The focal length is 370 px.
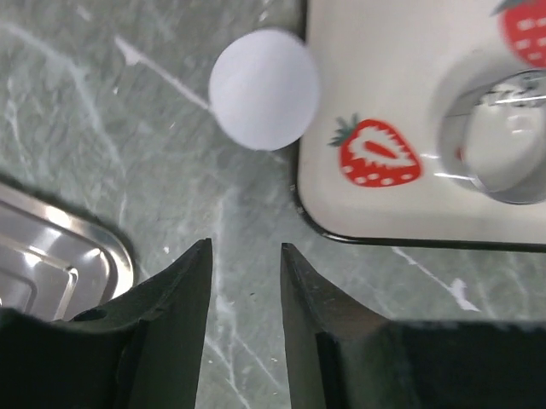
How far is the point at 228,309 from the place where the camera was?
0.276 metres

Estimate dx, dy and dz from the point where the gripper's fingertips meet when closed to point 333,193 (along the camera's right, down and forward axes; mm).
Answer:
(53, -26, 111)

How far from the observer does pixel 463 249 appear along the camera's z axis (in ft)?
0.847

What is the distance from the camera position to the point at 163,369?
2.85 inches

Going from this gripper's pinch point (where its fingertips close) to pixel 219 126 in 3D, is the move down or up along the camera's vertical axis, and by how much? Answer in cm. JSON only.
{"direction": "up", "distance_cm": 7.2}

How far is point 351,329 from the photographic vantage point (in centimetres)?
6.9

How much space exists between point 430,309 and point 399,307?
0.024 meters

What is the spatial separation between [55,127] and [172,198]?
94mm

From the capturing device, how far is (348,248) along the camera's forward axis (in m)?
0.272

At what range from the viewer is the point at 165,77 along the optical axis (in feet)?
0.806

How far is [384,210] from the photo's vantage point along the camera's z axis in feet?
0.866

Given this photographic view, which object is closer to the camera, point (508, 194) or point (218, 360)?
point (508, 194)

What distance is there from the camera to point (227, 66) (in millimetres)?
243

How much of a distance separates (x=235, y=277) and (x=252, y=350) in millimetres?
61

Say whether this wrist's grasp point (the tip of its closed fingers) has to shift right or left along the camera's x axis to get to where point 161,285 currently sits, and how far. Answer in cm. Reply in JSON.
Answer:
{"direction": "left", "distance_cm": 1.8}

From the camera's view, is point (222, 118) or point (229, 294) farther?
point (229, 294)

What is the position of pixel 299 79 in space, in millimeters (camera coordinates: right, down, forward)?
(17, -81, 240)

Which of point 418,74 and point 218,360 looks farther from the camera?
point 218,360

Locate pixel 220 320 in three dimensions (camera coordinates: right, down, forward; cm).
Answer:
(-4.0, 8.8, 27.8)

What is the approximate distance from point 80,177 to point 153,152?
0.055 meters

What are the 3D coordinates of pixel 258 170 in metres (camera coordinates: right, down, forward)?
(-0.011, -0.024, 0.259)

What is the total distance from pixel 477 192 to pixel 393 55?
4.46 inches

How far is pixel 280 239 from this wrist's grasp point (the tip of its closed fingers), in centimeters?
12.1

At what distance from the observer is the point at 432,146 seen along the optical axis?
0.258 metres

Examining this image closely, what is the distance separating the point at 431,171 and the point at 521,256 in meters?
0.099
